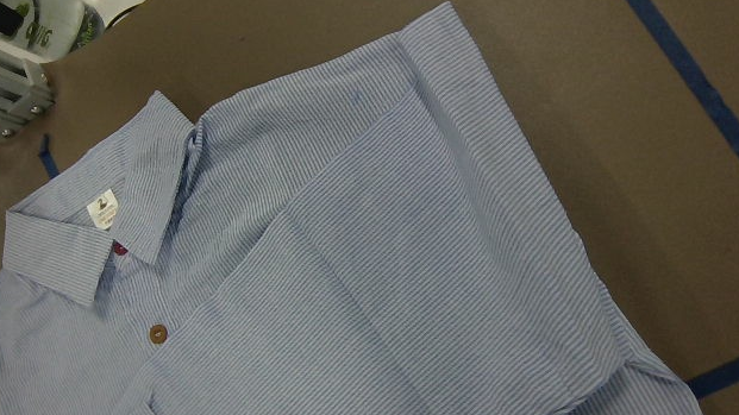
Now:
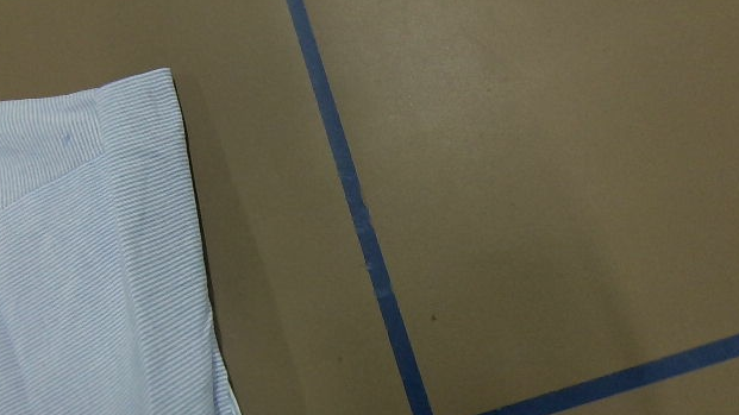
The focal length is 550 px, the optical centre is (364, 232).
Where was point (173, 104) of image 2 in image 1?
[466, 34]
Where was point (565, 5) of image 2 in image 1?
out of view
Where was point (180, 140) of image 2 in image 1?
[486, 68]
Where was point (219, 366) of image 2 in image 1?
[599, 281]
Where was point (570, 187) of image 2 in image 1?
out of view
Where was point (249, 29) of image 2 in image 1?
out of view
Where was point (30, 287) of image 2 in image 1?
[361, 245]
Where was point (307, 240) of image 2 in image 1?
[653, 139]
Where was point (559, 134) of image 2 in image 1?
out of view
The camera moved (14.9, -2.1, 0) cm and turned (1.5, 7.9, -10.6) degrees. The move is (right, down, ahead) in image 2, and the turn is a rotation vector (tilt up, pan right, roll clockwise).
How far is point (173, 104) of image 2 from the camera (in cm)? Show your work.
In image 1: (466, 34)
Lens distortion: small
With the camera's turn undone = (466, 34) rotated by (-1.5, -7.9, 10.6) degrees = (421, 68)
Parallax in x = 421 - 173 = 248 px
Pixels from centre = 421 - 364 = 57 px
Depth = (focal length * move right - pixels from centre * move ahead) / parallax = (550 * 14.9 - 57 * 0) / 248 = (8195 - 0) / 248 = 8195 / 248 = 33.0 cm
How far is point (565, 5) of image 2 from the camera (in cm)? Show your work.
In image 1: out of view, so can't triangulate
Depth by eye ≈ 31.2 cm
